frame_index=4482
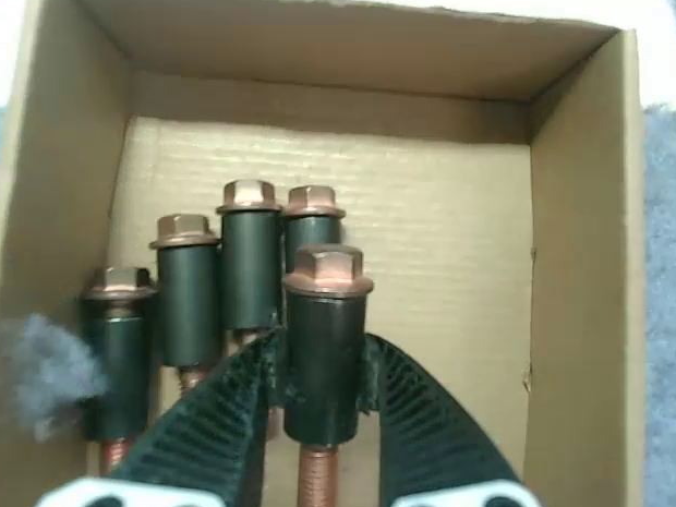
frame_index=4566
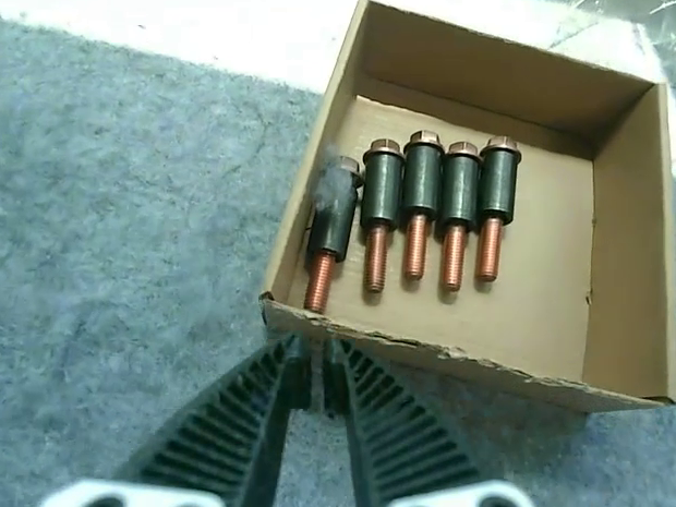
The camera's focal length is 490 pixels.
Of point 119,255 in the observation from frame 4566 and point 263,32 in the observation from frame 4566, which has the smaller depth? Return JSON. {"value": "point 119,255 in the observation from frame 4566"}
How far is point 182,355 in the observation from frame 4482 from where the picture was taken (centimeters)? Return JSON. {"value_cm": 14.3}
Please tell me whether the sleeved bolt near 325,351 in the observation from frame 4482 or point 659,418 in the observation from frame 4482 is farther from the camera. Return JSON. {"value": "point 659,418 in the observation from frame 4482"}
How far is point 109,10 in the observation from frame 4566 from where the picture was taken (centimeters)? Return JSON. {"value_cm": 26.9}
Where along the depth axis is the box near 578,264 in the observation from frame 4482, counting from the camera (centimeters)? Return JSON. {"value_cm": 14.2}
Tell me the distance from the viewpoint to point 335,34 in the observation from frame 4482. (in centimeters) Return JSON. {"value_cm": 13.7}
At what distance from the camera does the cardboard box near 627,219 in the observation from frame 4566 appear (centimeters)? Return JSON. {"value_cm": 22.5}
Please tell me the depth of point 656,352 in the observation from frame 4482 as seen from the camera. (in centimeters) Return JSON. {"value_cm": 17.1}
